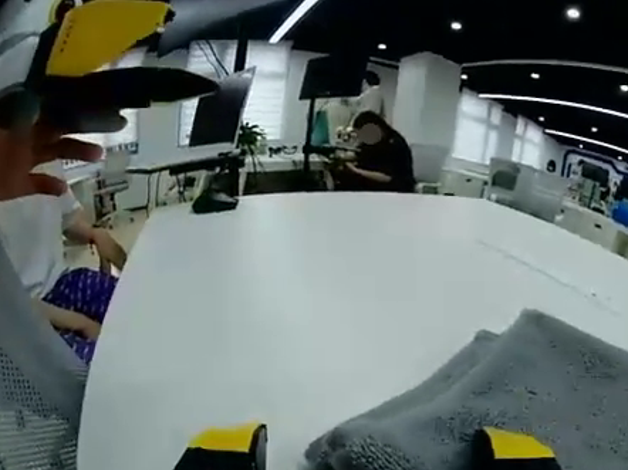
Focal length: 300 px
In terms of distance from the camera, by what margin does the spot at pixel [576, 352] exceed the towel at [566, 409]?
26 millimetres

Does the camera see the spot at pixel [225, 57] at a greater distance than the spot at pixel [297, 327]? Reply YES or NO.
YES

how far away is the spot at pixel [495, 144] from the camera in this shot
5136 millimetres

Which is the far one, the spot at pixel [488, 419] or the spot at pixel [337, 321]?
The spot at pixel [337, 321]

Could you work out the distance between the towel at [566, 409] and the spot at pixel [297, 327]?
194 millimetres

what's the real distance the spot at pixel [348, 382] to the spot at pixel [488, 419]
92 millimetres

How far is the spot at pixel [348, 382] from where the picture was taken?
169 millimetres

